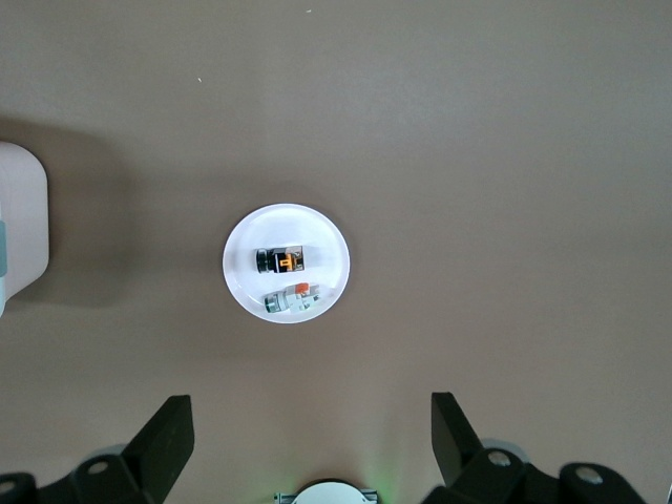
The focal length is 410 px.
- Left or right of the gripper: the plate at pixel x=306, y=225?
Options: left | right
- left
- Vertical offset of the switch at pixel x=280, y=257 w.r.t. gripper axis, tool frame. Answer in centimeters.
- 0.6 centimetres up
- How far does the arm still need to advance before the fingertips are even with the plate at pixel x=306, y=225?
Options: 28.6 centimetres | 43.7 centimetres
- 43.7 centimetres
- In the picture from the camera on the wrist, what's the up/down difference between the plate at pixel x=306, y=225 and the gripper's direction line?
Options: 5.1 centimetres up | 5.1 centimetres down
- 5.1 centimetres up
